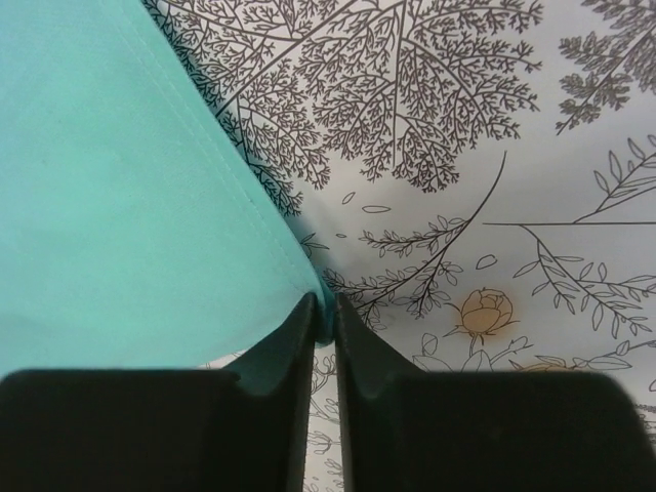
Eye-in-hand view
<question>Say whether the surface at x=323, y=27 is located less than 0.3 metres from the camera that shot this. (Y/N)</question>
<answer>Y</answer>
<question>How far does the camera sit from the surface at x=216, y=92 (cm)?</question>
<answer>12.8 centimetres</answer>
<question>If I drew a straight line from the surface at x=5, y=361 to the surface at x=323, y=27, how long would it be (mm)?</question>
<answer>266 millimetres</answer>
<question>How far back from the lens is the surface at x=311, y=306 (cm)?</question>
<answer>13.2 centimetres</answer>
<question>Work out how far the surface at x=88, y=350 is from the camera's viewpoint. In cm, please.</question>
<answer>21.2 centimetres</answer>
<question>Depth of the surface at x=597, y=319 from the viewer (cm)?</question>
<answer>12.6 centimetres</answer>
